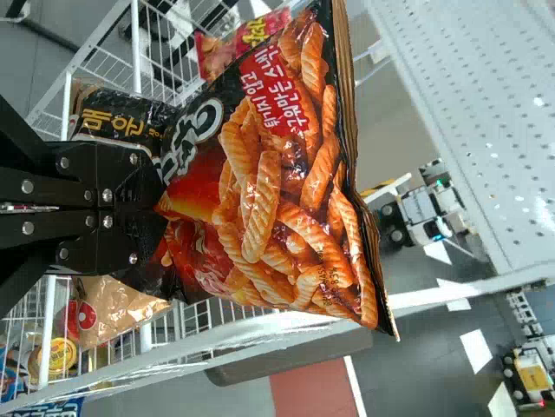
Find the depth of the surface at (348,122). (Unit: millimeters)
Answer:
It's roughly 151 millimeters from the lens.
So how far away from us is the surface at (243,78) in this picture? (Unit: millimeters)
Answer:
Looks like 153 millimeters.
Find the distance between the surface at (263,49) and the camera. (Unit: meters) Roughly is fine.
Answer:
Around 0.15 meters.
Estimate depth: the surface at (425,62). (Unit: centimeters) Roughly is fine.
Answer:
53 centimeters.
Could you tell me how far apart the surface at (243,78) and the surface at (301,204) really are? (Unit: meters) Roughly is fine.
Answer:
About 0.06 meters, straight-line.
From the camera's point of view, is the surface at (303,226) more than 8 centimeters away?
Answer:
Yep.
